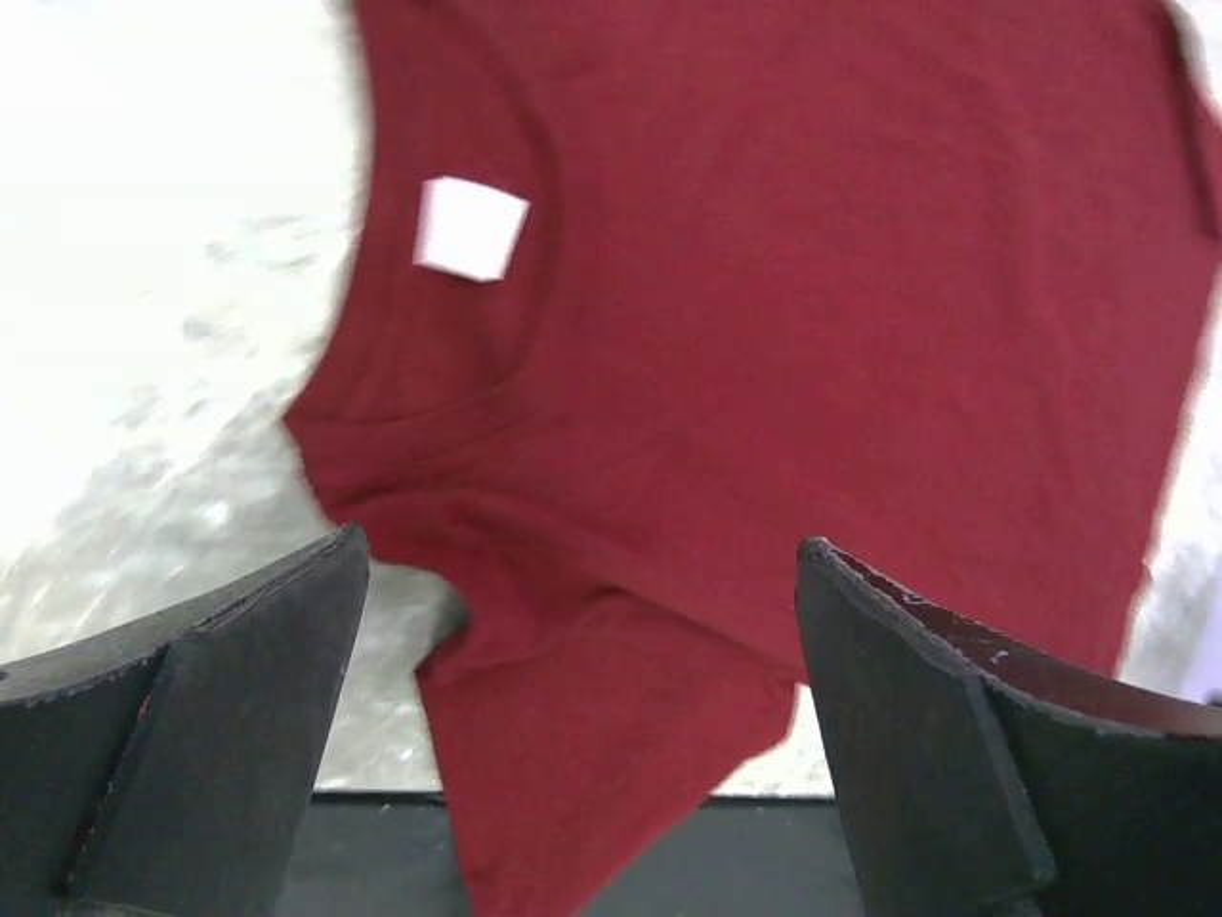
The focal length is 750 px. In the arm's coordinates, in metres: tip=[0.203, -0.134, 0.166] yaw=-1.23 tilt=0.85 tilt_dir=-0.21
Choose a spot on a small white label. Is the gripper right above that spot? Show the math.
Small white label: at (468, 230)
Where the gripper would land: (384, 442)
Error right in the picture: about 0.034 m
Error up in the picture: about 0.079 m
Picture right, in the arm's axes = (cos(yaw), sin(yaw)) = (cos(-1.23), sin(-1.23)) = (0.334, -0.942)
Picture up, in the arm's axes = (-sin(yaw), cos(yaw)) = (0.942, 0.334)
Move = error right * picture right + error up * picture up = 0.034 * (0.334, -0.942) + 0.079 * (0.942, 0.334) = (0.086, -0.006) m
New position = tip + move = (0.203, -0.134) + (0.086, -0.006) = (0.289, -0.140) m
Length of the move = sqrt(0.086^2 + (-0.006)^2) = 0.086 m
Lined up (within 0.02 m)? 0.086 >= 0.02, so no
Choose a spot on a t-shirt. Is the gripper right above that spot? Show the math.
T-shirt: at (860, 281)
Where the gripper would land: (384, 442)
Error right in the picture: about 0.238 m
Error up in the picture: about 0.066 m
Picture right, in the arm's axes = (cos(yaw), sin(yaw)) = (cos(-1.23), sin(-1.23)) = (0.334, -0.942)
Picture up, in the arm's axes = (-sin(yaw), cos(yaw)) = (0.942, 0.334)
Move = error right * picture right + error up * picture up = 0.238 * (0.334, -0.942) + 0.066 * (0.942, 0.334) = (0.142, -0.202) m
New position = tip + move = (0.203, -0.134) + (0.142, -0.202) = (0.345, -0.336) m
Length of the move = sqrt(0.142^2 + (-0.202)^2) = 0.247 m
Lined up (within 0.02 m)? 0.247 >= 0.02, so no
